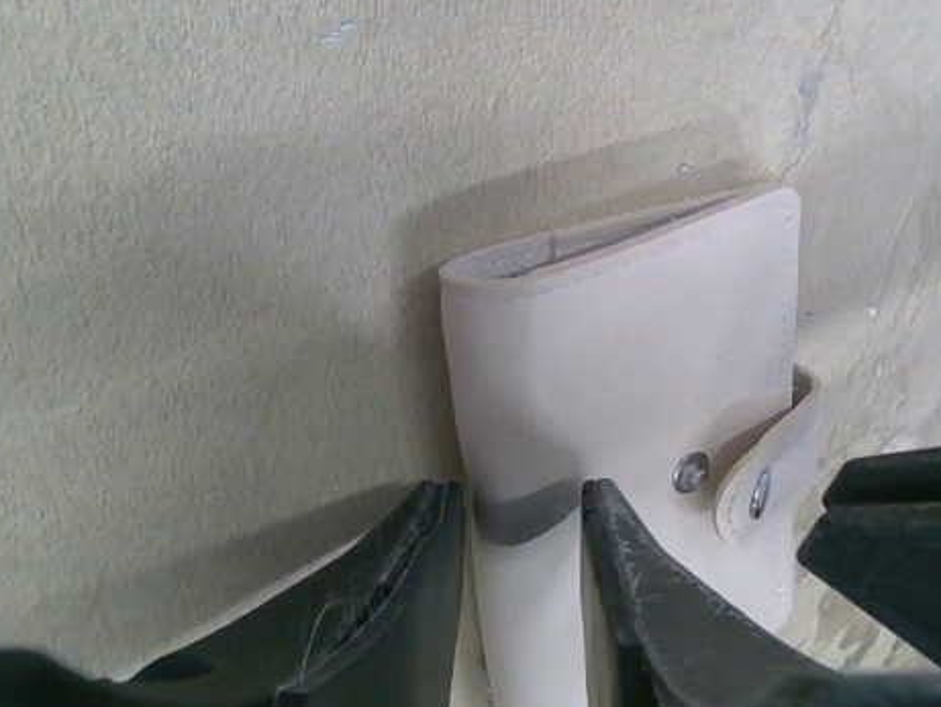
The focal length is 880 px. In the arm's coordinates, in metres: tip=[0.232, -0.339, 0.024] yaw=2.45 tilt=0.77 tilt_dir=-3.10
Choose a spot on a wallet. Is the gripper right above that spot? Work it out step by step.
Wallet: pixel (627, 379)
Going straight down, the gripper lands at: (520, 500)
Gap right in the picture: about 0.017 m
Gap up in the picture: about 0.020 m
Picture right, in the arm's axes = (cos(yaw), sin(yaw)) = (cos(2.45), sin(2.45)) = (-0.770, 0.638)
Picture up, in the arm's axes = (-sin(yaw), cos(yaw)) = (-0.638, -0.770)
Move = gap right * picture right + gap up * picture up = 0.017 * (-0.770, 0.638) + 0.020 * (-0.638, -0.770) = (-0.026, -0.005) m
Target = tip + move = (0.232, -0.339) + (-0.026, -0.005) = (0.206, -0.344) m
Distance to move = sqrt((-0.026)^2 + (-0.005)^2) = 0.026 m
Lined up (within 0.02 m)? 0.026 >= 0.02, so no
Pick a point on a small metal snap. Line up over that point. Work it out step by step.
Small metal snap: pixel (695, 466)
Going straight down, the gripper lands at: (520, 500)
Gap right in the picture: about 0.035 m
Gap up in the picture: about -0.002 m
Picture right, in the arm's axes = (cos(yaw), sin(yaw)) = (cos(2.45), sin(2.45)) = (-0.770, 0.638)
Picture up, in the arm's axes = (-sin(yaw), cos(yaw)) = (-0.638, -0.770)
Move = gap right * picture right + gap up * picture up = 0.035 * (-0.770, 0.638) + (-0.002) * (-0.638, -0.770) = (-0.026, 0.024) m
Target = tip + move = (0.232, -0.339) + (-0.026, 0.024) = (0.206, -0.315) m
Distance to move = sqrt((-0.026)^2 + 0.024^2) = 0.035 m
Lined up already (within 0.02 m)? 0.035 >= 0.02, so no
